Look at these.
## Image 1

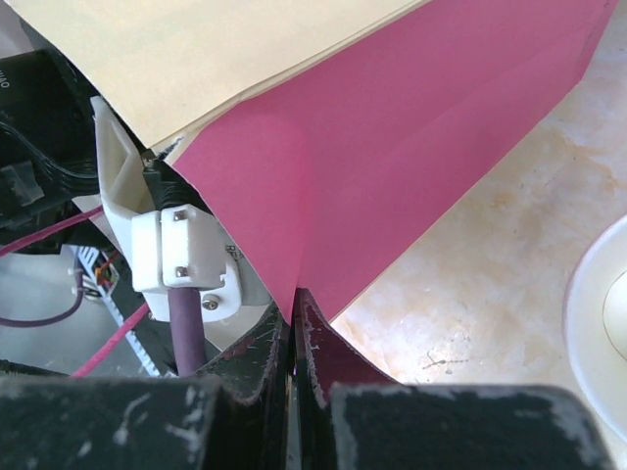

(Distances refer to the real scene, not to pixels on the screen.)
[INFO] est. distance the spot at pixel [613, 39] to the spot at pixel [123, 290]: 49.5 centimeters.
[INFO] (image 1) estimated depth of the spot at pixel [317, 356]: 8.6 centimeters.
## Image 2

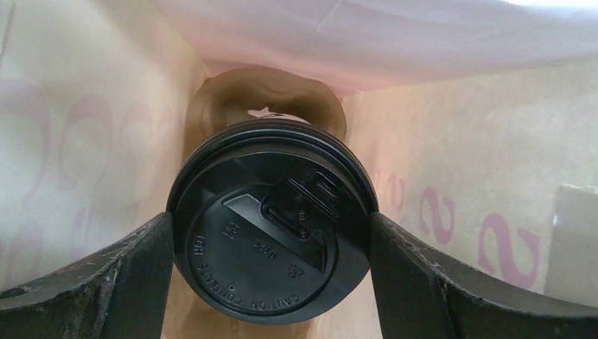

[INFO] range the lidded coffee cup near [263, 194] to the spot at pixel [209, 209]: 2.1 centimeters.
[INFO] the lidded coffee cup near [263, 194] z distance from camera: 13.5 centimeters.
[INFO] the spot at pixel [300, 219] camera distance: 13.6 centimeters.
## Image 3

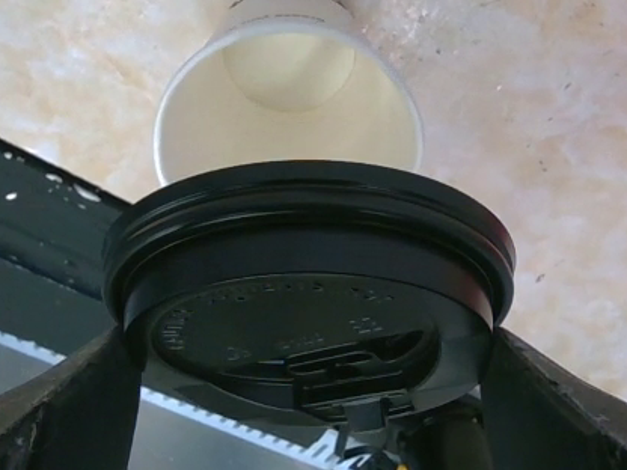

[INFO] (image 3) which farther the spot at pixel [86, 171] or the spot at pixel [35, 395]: The spot at pixel [86, 171].
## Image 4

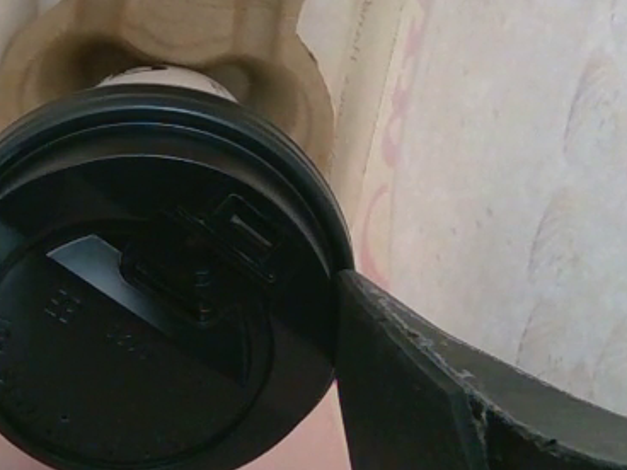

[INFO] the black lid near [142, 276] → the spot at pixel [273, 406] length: 3.5 centimeters.
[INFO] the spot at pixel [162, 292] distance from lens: 12.7 centimeters.
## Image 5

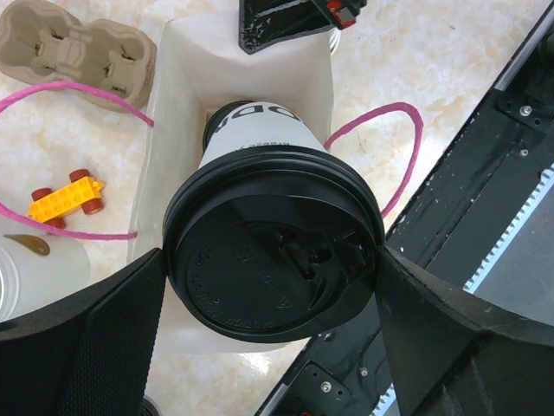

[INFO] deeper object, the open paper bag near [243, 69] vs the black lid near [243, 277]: The open paper bag.
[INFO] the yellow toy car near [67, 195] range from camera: 51.3 centimeters.
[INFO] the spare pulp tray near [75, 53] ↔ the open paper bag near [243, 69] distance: 30.9 centimeters.
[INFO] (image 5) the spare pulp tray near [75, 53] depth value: 46.9 centimeters.
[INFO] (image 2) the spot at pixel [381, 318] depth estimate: 12.8 centimeters.
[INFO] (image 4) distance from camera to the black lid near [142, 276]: 12.5 centimeters.
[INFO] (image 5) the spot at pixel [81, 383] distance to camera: 8.0 centimeters.
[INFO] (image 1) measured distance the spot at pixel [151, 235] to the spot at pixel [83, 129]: 8.2 centimeters.
